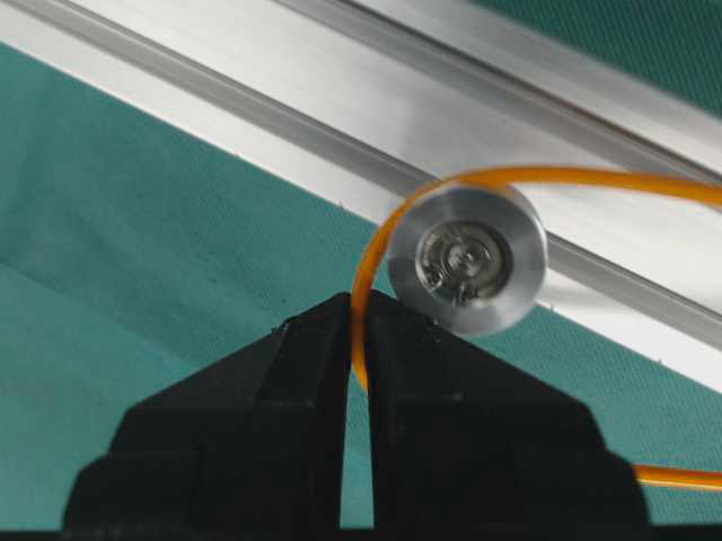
**Distance between the pulley at (468, 259) and the point at (304, 70) please
In m, please.**
0.07 metres

**How far is the point at (552, 35) located from the point at (433, 237) (m)?**
0.08 metres

**Find the distance between the pulley at (468, 259) and the camera. In m, please.**
0.16 metres

**Is it the point at (552, 35) or the point at (40, 170) that's farther from the camera?**
the point at (40, 170)

**From where this photo was taken, how far away is the point at (304, 70) (m)?**
0.19 metres

**which is nearer, the point at (433, 237) or the point at (310, 140)**
the point at (433, 237)

